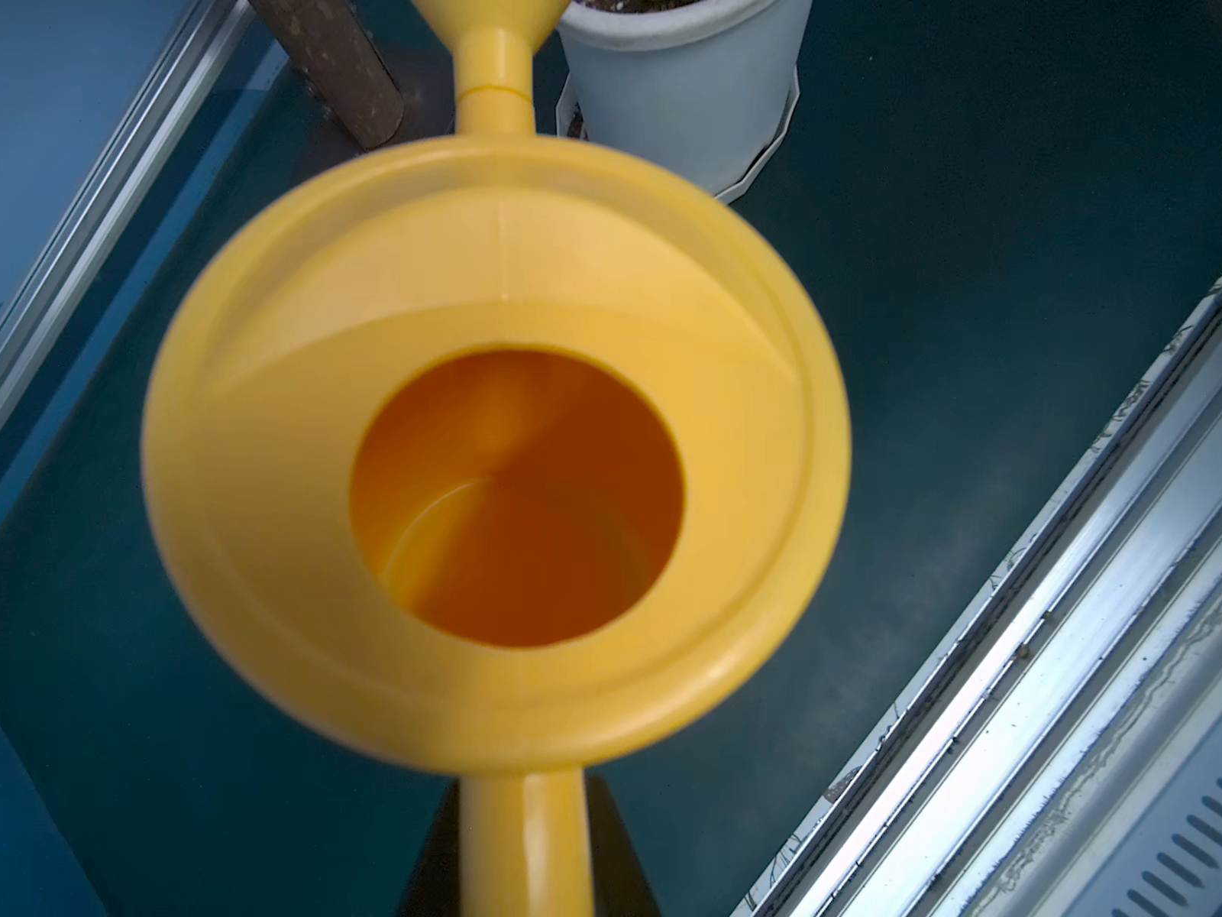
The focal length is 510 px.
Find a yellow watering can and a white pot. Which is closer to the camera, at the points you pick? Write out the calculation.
Yellow watering can: at (524, 291), depth ≈ 6.8 cm
White pot: at (681, 78), depth ≈ 26.0 cm
Comparison: 6.8 < 26.0
Closer to the camera: yellow watering can
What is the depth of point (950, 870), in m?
0.274
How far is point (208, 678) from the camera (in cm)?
42.8
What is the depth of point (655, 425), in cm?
6.6
